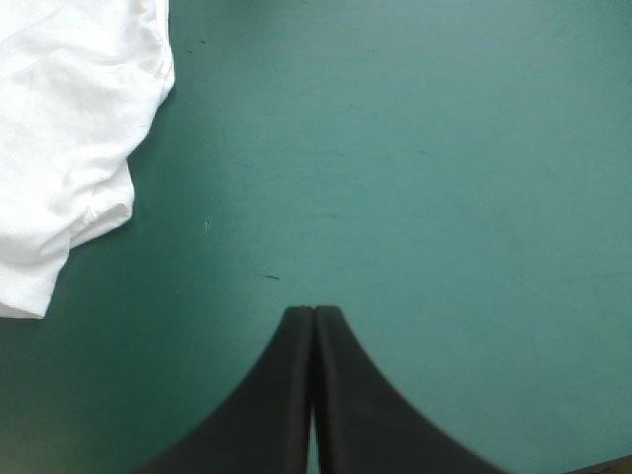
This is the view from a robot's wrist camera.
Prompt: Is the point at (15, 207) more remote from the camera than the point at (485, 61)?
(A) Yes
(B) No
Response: B

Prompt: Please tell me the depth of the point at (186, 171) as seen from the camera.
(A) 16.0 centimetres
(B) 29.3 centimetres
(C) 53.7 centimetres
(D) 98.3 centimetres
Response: B

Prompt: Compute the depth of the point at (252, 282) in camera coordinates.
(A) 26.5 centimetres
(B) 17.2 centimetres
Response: A

